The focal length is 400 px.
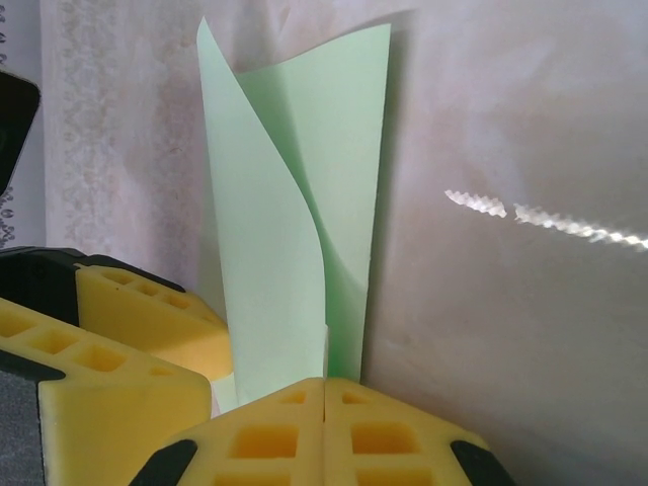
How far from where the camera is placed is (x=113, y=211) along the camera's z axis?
0.855 ft

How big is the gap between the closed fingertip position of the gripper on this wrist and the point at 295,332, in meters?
0.022

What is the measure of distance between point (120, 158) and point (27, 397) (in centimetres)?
19.4

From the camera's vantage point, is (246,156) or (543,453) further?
(246,156)

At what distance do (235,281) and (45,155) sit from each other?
20.65 inches

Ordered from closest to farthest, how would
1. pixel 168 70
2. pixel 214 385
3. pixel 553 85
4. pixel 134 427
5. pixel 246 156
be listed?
pixel 553 85
pixel 134 427
pixel 246 156
pixel 214 385
pixel 168 70

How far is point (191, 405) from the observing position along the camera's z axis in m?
0.103

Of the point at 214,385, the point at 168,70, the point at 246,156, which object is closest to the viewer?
the point at 246,156

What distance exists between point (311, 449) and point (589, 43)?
7.3cm

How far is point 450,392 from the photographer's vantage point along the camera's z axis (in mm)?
78

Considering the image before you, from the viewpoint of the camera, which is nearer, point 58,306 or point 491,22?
point 491,22

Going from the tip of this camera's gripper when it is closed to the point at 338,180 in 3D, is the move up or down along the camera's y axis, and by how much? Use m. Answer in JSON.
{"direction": "up", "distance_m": 0.052}

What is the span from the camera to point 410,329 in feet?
0.275

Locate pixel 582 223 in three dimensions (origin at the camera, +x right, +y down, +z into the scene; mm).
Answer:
(39, -4, 59)

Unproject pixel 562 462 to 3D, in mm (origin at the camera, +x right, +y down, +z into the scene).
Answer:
(38, 34, 63)

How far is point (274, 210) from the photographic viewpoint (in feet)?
0.362

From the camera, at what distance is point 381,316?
0.295 feet

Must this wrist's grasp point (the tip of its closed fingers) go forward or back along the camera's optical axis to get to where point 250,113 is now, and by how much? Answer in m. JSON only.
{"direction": "forward", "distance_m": 0.022}

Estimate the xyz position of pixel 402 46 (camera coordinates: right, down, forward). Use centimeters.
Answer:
(1.6, -4.2, 8.2)

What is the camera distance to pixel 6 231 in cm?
55.6

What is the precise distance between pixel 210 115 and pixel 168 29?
7.5 cm

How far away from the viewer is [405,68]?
0.082 m

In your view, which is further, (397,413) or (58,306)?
(58,306)

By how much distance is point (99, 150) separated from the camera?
282 millimetres

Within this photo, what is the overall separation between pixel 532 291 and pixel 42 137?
2.165ft

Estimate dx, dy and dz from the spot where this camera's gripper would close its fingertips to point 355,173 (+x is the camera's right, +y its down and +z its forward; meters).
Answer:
(0.007, -0.053, 0.000)
